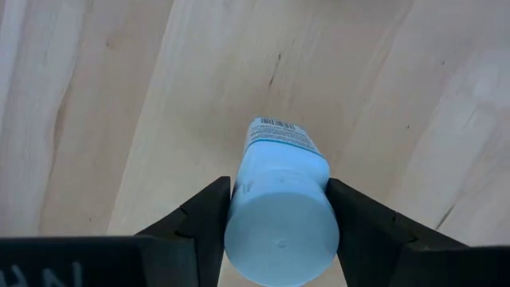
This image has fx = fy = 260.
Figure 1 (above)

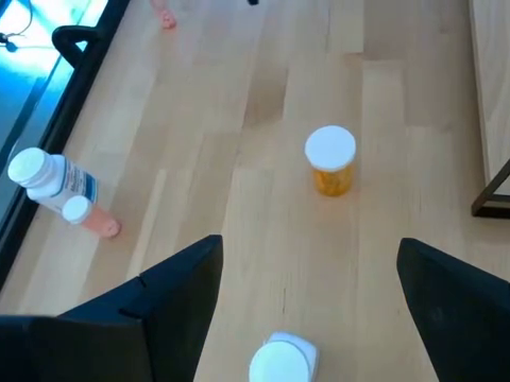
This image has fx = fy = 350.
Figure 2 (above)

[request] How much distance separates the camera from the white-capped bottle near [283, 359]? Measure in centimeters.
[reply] About 22.2 cm.
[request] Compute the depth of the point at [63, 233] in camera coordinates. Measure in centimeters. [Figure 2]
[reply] Somewhere near 41.1 cm.
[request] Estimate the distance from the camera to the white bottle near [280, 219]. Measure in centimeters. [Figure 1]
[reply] About 8.6 cm.
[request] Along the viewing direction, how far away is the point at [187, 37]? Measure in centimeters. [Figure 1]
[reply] I'd estimate 16.3 cm.
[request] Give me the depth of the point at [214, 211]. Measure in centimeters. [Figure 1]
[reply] I'd estimate 7.7 cm.
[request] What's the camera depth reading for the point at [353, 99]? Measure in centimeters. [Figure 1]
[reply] The point at [353, 99] sits about 17.5 cm away.
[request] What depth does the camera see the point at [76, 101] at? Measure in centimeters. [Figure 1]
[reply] Somewhere near 17.0 cm.
